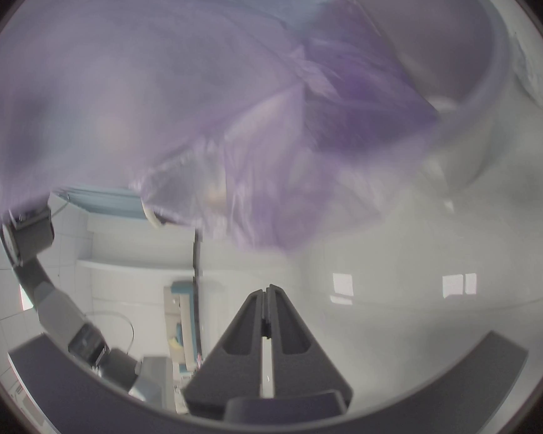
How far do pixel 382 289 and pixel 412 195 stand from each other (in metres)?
0.18

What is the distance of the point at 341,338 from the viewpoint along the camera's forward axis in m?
0.31

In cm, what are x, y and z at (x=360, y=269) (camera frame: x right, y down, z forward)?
(18.7, 11.2, 30.7)

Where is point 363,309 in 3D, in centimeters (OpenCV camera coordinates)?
(19.2, 19.3, 28.3)

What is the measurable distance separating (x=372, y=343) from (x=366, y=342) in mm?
15

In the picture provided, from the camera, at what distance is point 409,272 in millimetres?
219

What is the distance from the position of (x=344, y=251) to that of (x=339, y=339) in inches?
8.55

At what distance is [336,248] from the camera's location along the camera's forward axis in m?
0.37

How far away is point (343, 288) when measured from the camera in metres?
0.34

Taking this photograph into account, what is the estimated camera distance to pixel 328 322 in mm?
356

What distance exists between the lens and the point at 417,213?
0.714ft

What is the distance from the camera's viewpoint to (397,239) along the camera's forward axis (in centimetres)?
24.6

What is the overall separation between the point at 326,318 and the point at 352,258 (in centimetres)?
17.8

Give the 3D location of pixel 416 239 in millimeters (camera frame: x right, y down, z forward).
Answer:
(246, 40, 216)

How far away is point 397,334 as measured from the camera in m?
0.21

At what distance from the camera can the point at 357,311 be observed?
0.965 ft

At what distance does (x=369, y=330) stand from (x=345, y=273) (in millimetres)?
135
